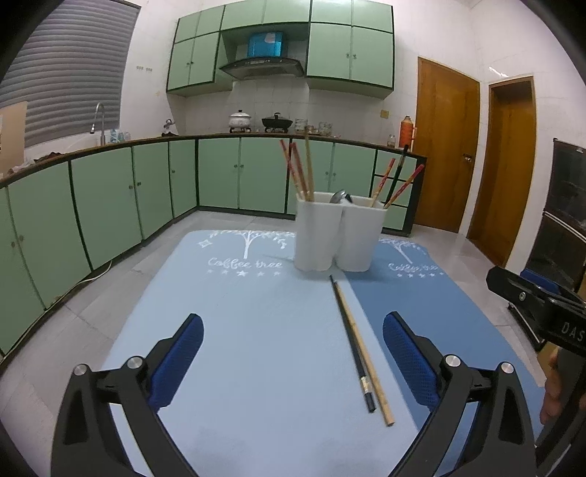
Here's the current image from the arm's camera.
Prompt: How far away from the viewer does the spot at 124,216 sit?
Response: 118.5 centimeters

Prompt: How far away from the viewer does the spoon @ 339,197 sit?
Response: 37.1 centimeters

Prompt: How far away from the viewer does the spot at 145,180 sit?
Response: 132.5 centimeters

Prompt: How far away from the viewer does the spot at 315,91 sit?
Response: 196.4 centimeters

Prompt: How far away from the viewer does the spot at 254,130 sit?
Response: 226.0 centimeters

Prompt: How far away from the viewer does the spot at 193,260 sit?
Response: 38.7 centimeters

